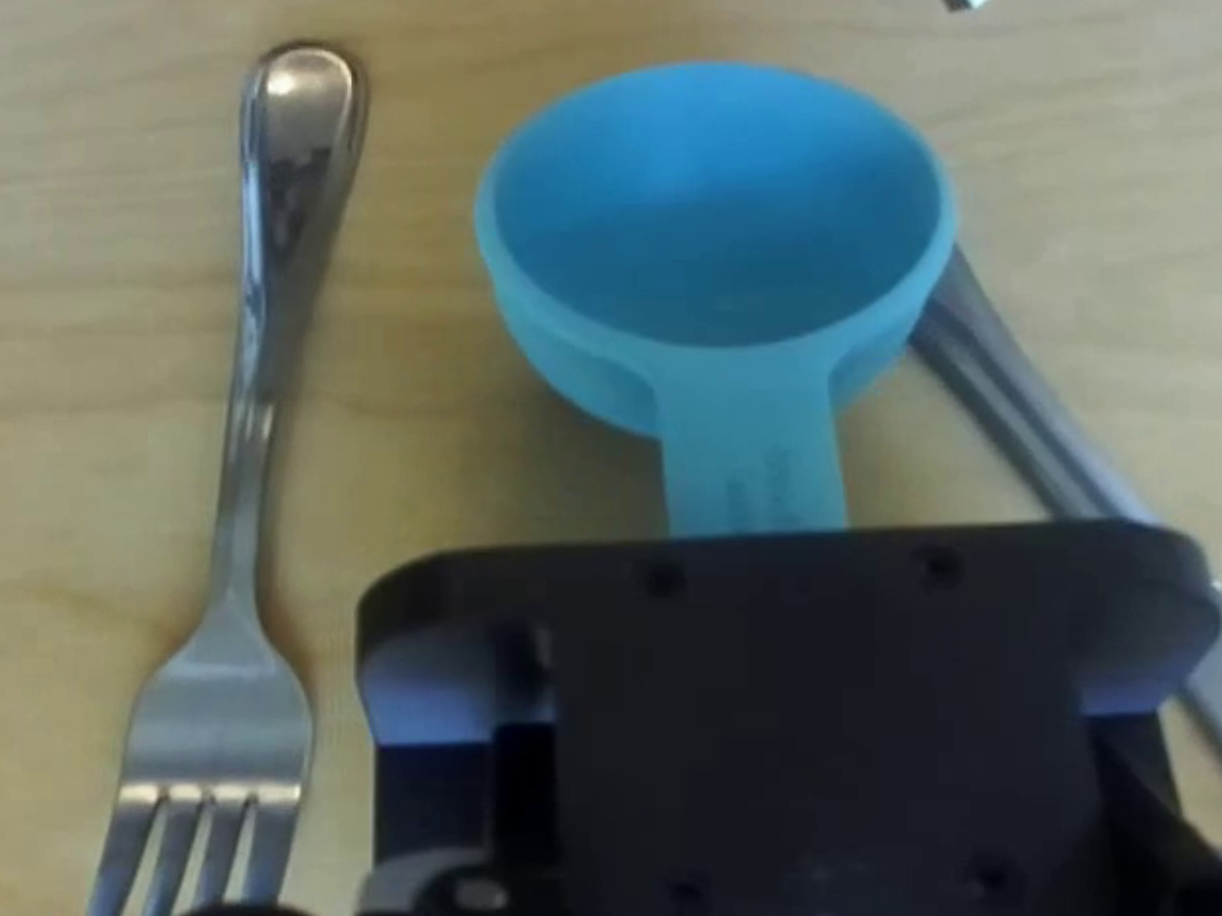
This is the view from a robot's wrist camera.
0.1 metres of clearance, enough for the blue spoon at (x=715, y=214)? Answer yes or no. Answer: Yes.
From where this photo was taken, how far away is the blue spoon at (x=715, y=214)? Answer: 236 millimetres.
